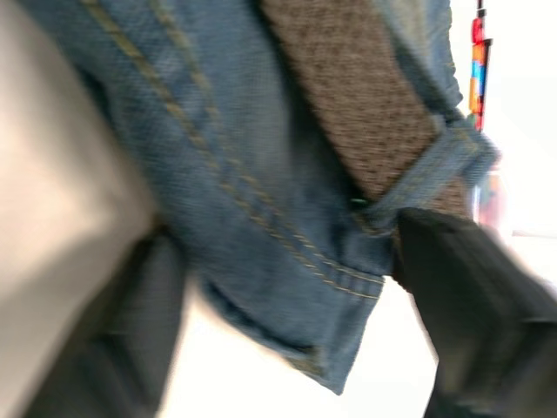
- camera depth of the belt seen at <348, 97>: 10.7 cm
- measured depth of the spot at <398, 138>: 11.4 cm
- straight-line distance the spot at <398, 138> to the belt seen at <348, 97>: 2.3 cm
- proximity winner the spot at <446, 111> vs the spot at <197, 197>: The spot at <197, 197>
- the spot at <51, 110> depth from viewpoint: 6.9 cm
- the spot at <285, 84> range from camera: 10.2 cm
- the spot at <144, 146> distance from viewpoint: 7.4 cm
